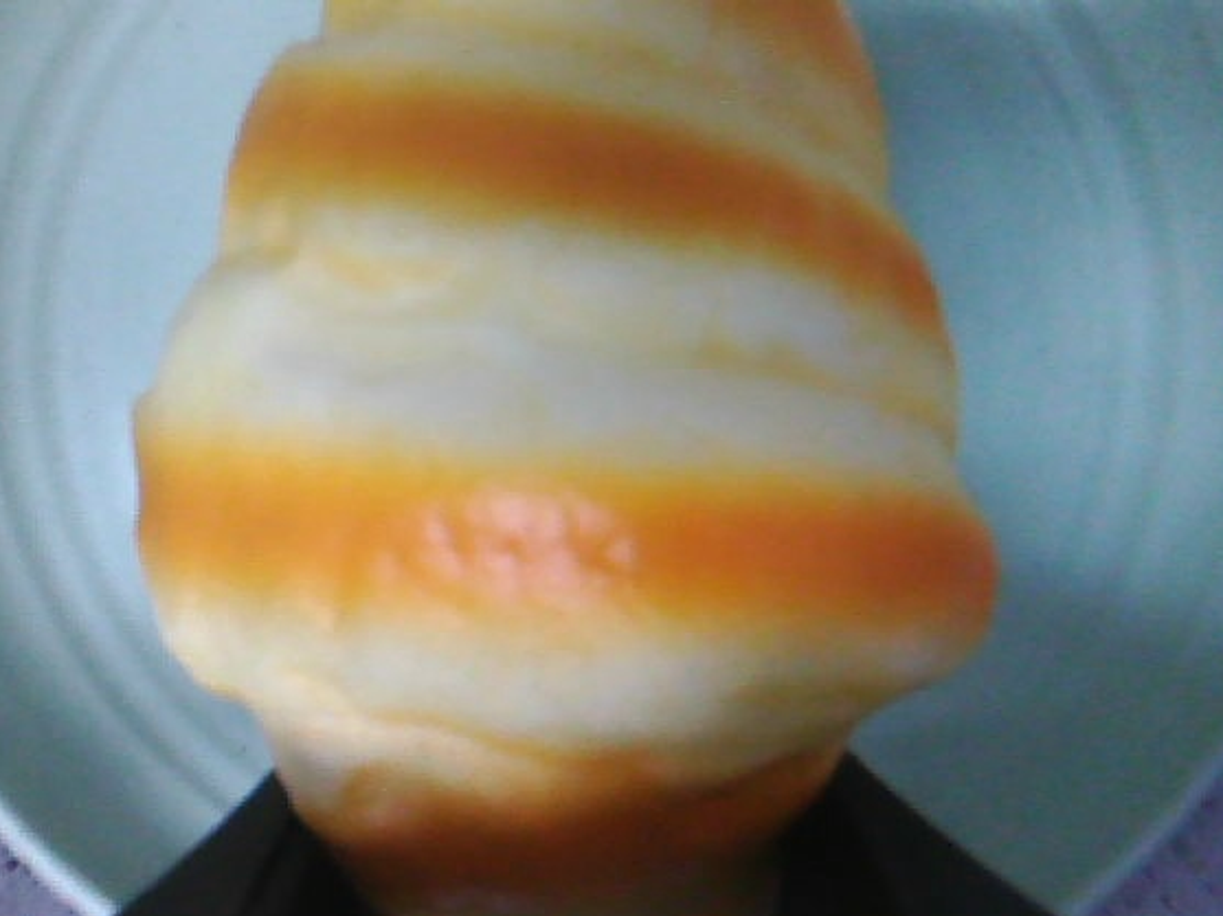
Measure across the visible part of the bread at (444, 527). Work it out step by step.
Physical size ~ 6.6 cm
Endpoints: (141, 527), (984, 527)
Size in pixels = 984 - 141 = 843 px
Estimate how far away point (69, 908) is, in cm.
17.5
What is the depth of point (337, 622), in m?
0.070
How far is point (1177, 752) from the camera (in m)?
0.141
